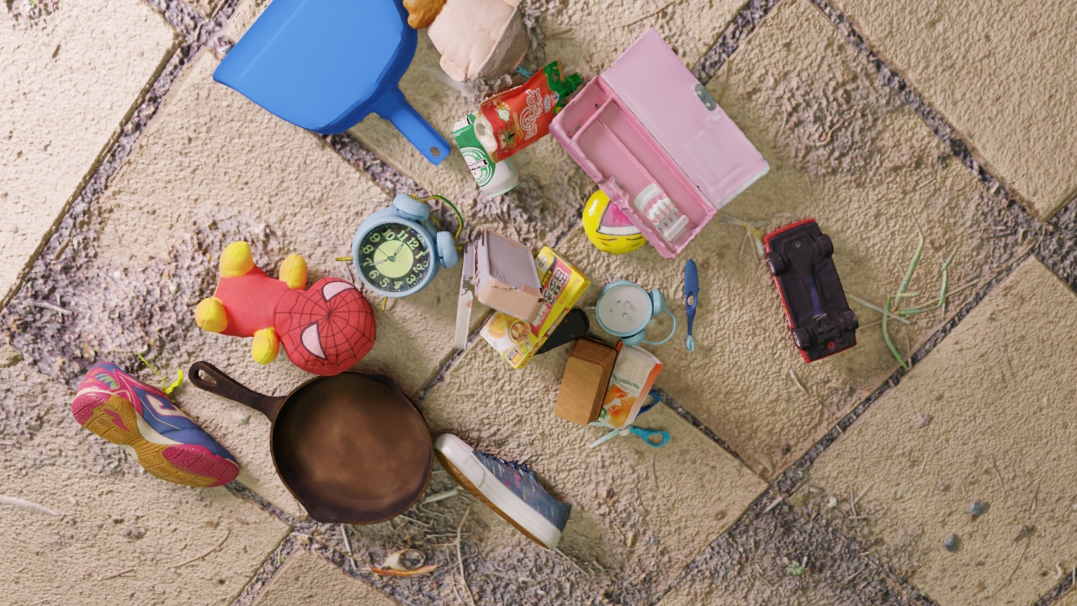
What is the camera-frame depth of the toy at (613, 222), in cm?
99.7
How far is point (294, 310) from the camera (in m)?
0.938
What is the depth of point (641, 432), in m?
1.099
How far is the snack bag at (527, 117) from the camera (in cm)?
92.6
